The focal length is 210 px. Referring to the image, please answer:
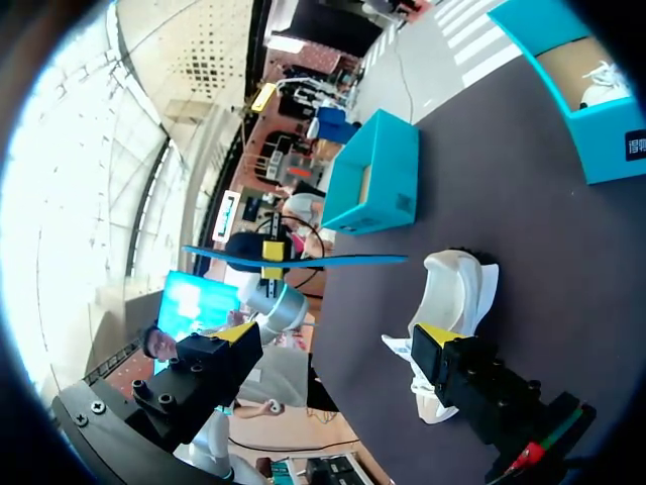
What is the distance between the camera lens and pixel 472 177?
13.28 inches

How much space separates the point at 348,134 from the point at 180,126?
508.1 centimetres

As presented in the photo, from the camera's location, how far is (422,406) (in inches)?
9.85

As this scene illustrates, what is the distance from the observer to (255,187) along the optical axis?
6452mm

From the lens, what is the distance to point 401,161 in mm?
488

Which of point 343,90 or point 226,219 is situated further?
point 226,219

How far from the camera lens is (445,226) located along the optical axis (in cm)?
39.5

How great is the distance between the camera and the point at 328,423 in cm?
211.1

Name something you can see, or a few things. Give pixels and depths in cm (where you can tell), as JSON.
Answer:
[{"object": "insole", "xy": [293, 263]}, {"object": "shoe", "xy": [454, 293], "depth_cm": 26.4}]

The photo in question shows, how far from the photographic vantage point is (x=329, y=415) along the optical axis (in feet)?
7.04

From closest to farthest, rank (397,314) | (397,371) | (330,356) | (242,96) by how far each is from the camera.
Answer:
(397,371), (397,314), (330,356), (242,96)

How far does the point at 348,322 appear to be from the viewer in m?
0.71

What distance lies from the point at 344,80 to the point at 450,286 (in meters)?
6.32

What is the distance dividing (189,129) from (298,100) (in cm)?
336.0

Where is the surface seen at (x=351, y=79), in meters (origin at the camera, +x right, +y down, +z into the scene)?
(0.394, -4.582, 4.413)

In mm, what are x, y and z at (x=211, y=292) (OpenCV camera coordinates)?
(-942, 328, 1373)

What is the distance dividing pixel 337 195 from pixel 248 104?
6.54 metres

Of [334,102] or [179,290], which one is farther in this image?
[334,102]
